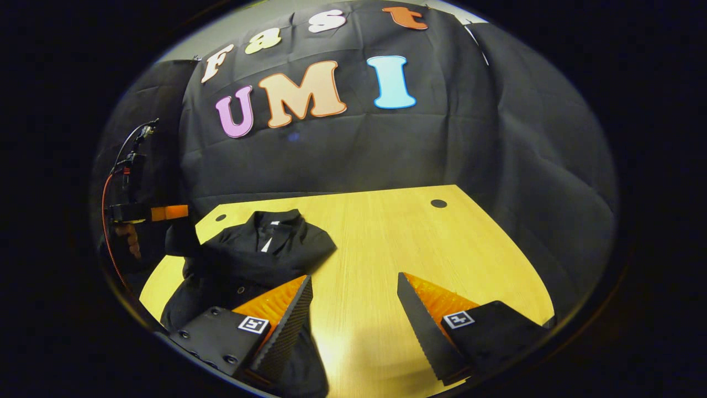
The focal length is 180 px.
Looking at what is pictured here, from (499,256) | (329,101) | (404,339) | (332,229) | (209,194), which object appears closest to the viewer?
(404,339)

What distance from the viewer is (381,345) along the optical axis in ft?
0.672

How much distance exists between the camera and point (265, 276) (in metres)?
0.319

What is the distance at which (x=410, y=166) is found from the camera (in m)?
0.685

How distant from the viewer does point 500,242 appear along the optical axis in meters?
0.346

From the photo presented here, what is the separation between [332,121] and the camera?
2.094 feet

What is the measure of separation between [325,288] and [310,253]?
0.090 metres

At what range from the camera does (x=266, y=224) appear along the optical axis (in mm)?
540

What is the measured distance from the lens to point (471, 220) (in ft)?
1.461

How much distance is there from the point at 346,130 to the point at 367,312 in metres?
0.687

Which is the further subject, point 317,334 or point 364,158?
point 364,158

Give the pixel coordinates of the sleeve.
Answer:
(179, 240)

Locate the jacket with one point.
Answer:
[259, 257]

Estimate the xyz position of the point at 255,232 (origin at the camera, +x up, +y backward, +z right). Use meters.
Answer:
(-0.056, -0.497, -0.287)

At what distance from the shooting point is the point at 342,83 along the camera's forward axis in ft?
1.769

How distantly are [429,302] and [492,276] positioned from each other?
314 mm

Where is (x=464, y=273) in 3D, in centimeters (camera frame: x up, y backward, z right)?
(-13.2, -29.8, 23.0)

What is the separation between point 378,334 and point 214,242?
0.529 m

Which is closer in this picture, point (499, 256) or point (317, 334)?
point (317, 334)
